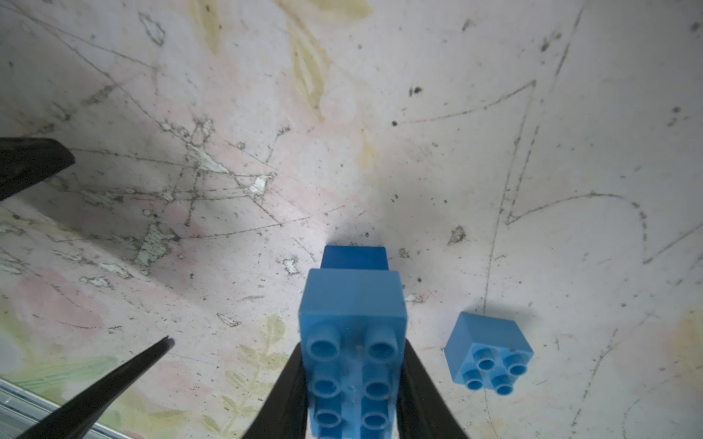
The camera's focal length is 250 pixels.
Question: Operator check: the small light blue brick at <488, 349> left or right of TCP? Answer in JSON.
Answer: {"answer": "right"}

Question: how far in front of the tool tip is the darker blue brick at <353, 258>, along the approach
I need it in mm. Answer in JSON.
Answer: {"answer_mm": 36}

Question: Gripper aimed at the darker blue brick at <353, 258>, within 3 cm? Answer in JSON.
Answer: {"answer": true}

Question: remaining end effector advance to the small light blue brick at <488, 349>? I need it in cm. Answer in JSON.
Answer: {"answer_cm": 2.3}

